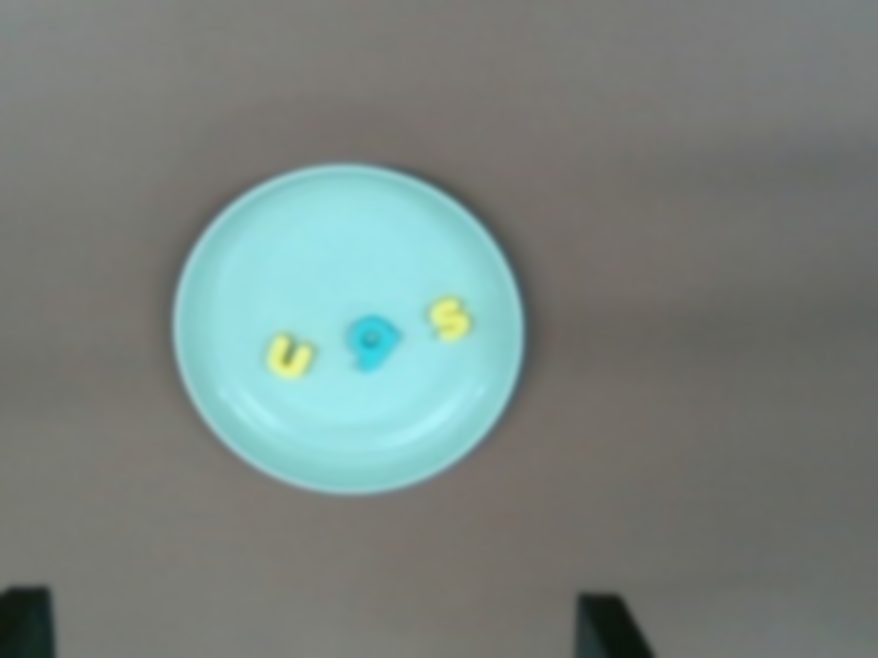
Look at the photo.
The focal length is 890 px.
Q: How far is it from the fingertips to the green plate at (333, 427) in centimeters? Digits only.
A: 38.4
